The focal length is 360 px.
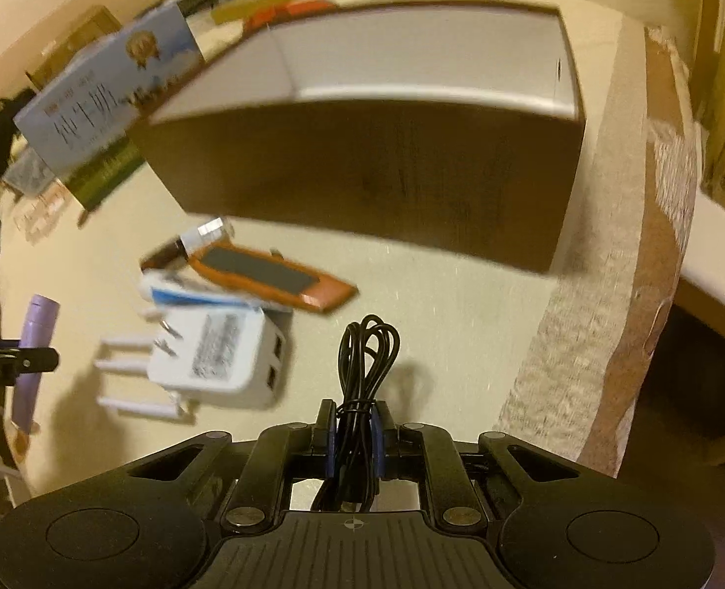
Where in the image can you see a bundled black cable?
[367,361]

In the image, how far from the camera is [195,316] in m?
0.230

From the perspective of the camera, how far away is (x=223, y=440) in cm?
8.3

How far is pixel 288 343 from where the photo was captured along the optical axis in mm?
244

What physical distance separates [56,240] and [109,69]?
28.5cm

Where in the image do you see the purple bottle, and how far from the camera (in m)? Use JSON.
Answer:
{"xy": [38, 326], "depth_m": 0.204}

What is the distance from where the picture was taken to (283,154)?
0.747 feet

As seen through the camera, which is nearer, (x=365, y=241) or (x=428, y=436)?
(x=428, y=436)

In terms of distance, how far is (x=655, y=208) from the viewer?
23.3cm

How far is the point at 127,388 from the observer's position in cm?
25.4

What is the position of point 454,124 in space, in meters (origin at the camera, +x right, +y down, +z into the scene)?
(0.044, -0.083, 0.163)

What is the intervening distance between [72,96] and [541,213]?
553mm

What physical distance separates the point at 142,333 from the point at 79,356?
0.096m

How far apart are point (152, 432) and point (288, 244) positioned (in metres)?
0.183

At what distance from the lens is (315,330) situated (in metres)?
0.244

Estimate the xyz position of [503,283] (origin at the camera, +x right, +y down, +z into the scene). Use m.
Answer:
(0.093, -0.008, 0.232)

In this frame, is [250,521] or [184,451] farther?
[184,451]

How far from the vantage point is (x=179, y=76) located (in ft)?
1.397

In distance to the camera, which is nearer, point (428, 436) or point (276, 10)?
point (428, 436)
